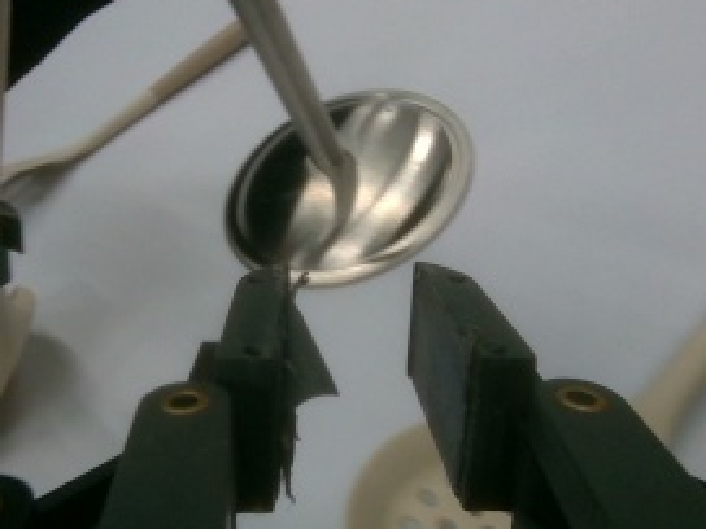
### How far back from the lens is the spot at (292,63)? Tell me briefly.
Looks like 0.262m.

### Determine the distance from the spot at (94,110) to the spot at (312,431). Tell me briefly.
Somewhere around 0.369m.

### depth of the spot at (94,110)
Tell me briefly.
The spot at (94,110) sits about 0.472m away.

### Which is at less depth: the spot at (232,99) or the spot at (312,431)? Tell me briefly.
That would be the spot at (312,431).

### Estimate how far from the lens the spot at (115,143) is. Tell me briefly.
Maybe 0.432m.

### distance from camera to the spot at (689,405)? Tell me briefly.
Its depth is about 0.211m.

